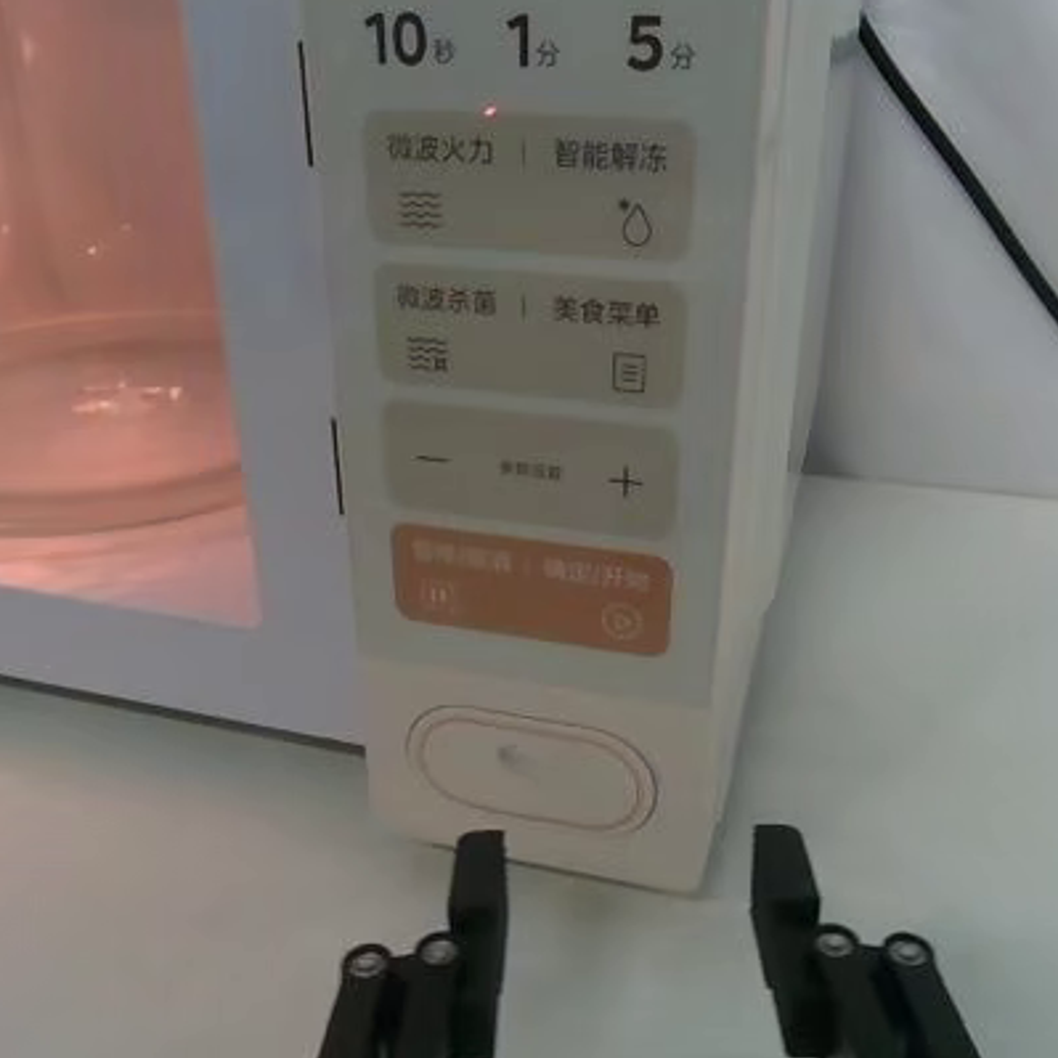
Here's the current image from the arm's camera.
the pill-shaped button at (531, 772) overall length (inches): 2.3
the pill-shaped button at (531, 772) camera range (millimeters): 233
